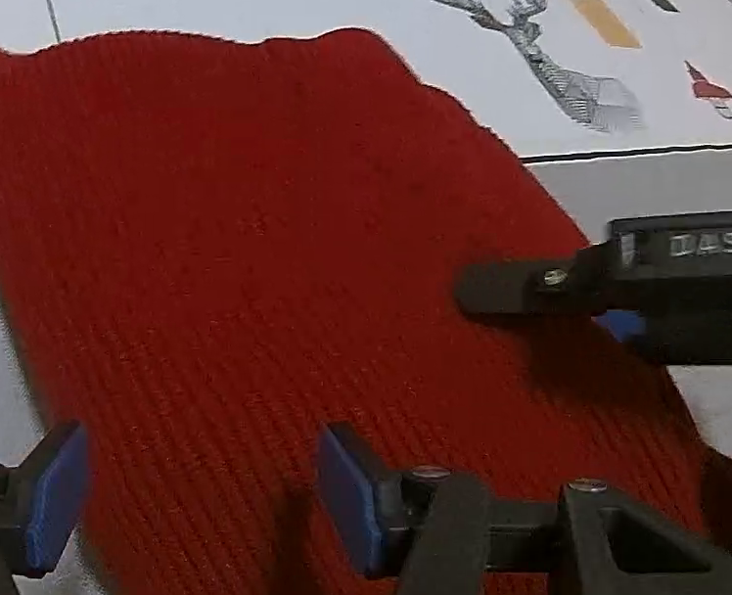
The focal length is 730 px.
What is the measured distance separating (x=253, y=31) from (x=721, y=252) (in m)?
0.334

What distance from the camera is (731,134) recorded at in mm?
638

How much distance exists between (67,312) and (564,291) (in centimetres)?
17.8

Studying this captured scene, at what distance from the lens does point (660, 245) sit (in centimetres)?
21.5

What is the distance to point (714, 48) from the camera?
75.4 centimetres

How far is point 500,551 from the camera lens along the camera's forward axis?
0.343 feet

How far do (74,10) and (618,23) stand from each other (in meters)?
0.521

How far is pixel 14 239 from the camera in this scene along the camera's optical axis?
26.6cm

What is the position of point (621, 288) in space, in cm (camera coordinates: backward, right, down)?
(-22.2, 8.1, -0.2)

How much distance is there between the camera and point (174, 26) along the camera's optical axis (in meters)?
0.414

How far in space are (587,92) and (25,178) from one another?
0.438 meters

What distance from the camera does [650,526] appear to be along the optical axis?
91 millimetres

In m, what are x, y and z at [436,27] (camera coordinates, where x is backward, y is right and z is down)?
(-0.522, 0.058, -0.198)

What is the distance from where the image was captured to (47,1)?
386mm

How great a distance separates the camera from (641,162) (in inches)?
20.84

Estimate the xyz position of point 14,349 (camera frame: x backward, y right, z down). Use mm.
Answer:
(-268, -138, 22)
